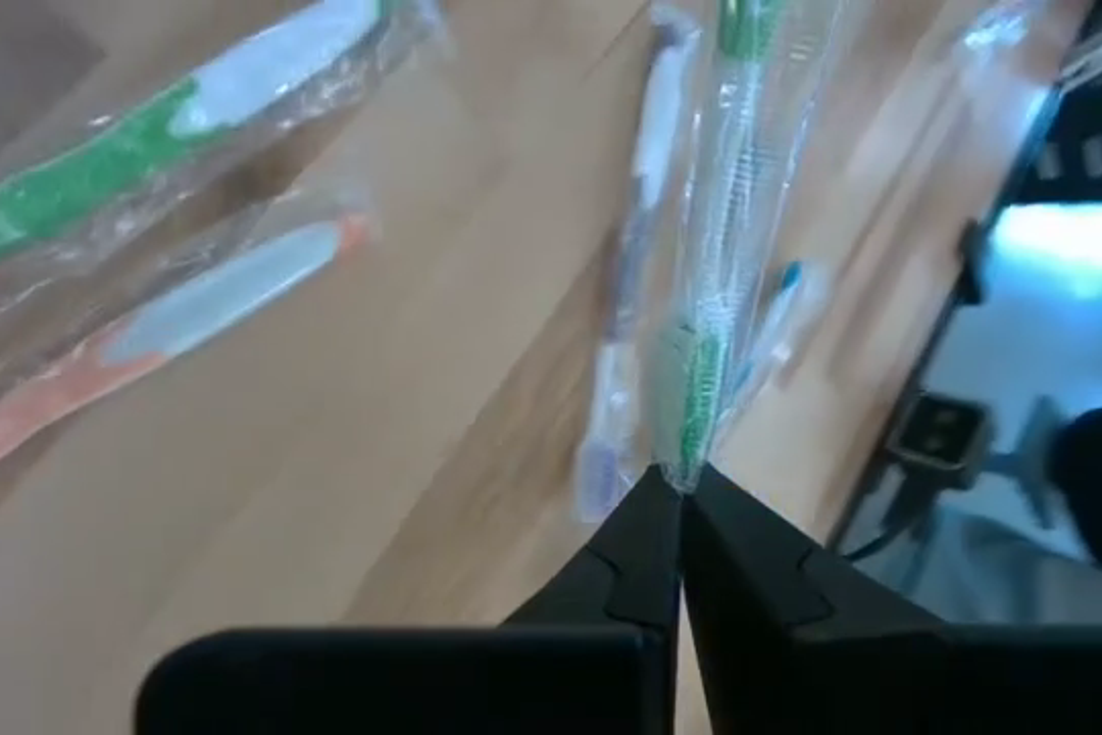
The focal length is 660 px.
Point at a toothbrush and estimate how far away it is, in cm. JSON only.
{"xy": [154, 335], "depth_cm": 16.0}
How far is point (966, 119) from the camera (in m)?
0.41
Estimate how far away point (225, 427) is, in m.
0.17
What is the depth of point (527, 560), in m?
0.24
